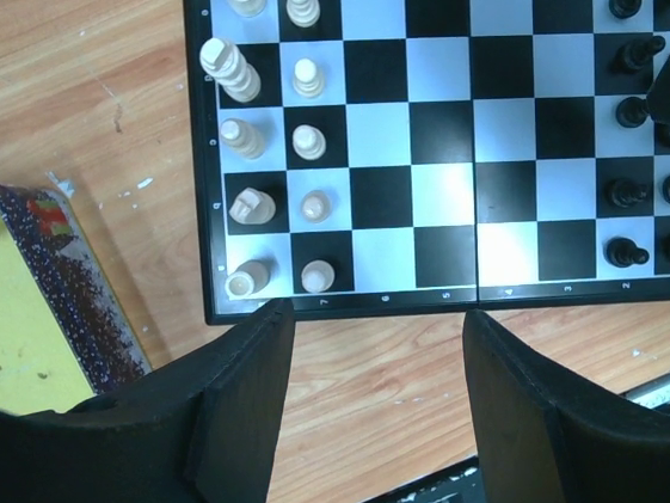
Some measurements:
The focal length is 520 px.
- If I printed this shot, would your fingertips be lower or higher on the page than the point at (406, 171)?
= Lower
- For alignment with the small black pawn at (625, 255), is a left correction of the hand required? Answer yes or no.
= No
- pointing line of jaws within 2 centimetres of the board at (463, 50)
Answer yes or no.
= No
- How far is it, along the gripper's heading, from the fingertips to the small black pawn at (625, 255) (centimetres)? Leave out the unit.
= 9.0
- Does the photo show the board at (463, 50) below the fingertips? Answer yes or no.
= No
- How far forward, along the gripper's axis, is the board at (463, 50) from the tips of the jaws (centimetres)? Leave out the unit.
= 16.4
